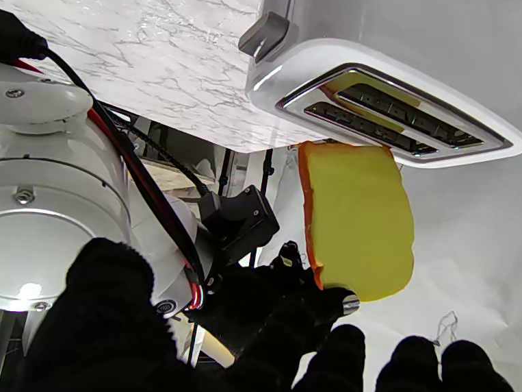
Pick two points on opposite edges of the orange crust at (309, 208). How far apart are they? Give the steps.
Real span: about 10.8 cm
Edge pixels: (306, 142), (313, 274)
Span in the image = sqrt((313 - 306)^2 + (274 - 142)^2) = 132 px
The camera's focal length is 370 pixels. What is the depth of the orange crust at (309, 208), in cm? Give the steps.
Depth = focal length * real span / span in the image = 370 * 10.8 / 132 = 30.3 cm
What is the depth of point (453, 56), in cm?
23.2
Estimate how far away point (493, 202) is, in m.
0.819
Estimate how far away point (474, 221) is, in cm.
82.9
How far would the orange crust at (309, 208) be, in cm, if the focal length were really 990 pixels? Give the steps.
Depth = focal length * real span / span in the image = 990 * 10.8 / 132 = 81.0 cm
